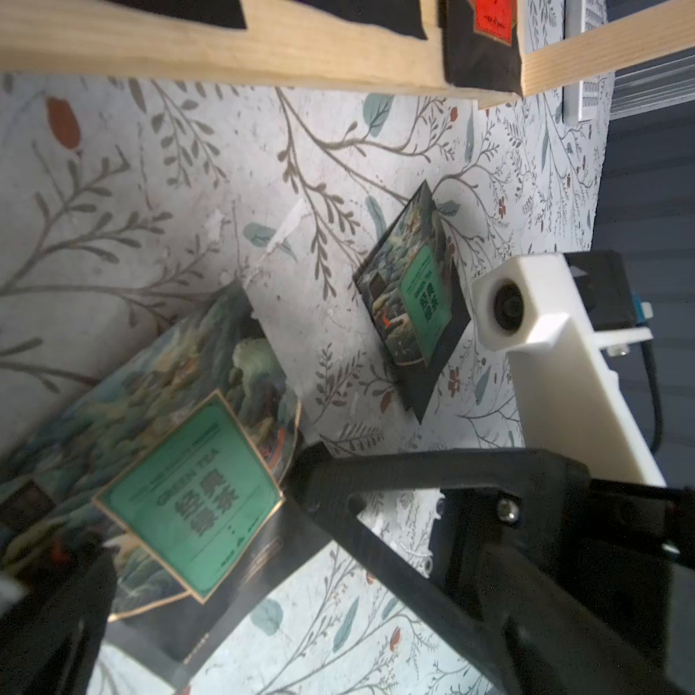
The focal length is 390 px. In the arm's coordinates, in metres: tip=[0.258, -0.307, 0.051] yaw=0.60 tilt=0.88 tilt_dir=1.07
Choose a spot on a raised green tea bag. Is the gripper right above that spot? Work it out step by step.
Raised green tea bag: pixel (180, 498)
Where the gripper would land: (217, 520)
Error right in the image ≈ -0.011 m
Error up in the image ≈ 0.010 m
Image right, in the arm's axes = (cos(yaw), sin(yaw)) = (cos(0.60), sin(0.60)) = (0.825, 0.565)
Image up, in the arm's axes = (-sin(yaw), cos(yaw)) = (-0.565, 0.825)
Move = error right × image right + error up × image up = -0.011 × (0.825, 0.565) + 0.010 × (-0.565, 0.825) = (-0.015, 0.002) m
Target = tip + move = (0.258, -0.307) + (-0.015, 0.002) = (0.243, -0.305) m
Distance to move = √((-0.015)² + 0.002²) = 0.015 m
Lined up (within 0.02 m)? 0.015 < 0.02, so yes
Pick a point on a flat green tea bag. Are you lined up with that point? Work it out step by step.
Flat green tea bag: pixel (412, 301)
Where the gripper would land: (217, 520)
Error right in the image ≈ 0.112 m
Error up in the image ≈ 0.060 m
Image right, in the arm's axes = (cos(yaw), sin(yaw)) = (cos(0.60), sin(0.60)) = (0.825, 0.565)
Image up, in the arm's axes = (-sin(yaw), cos(yaw)) = (-0.565, 0.825)
Move = error right × image right + error up × image up = 0.112 × (0.825, 0.565) + 0.060 × (-0.565, 0.825) = (0.059, 0.113) m
Target = tip + move = (0.258, -0.307) + (0.059, 0.113) = (0.317, -0.194) m
Distance to move = √(0.059² + 0.113²) = 0.127 m
Lined up (within 0.02 m)? 0.127 ≥ 0.02, so no
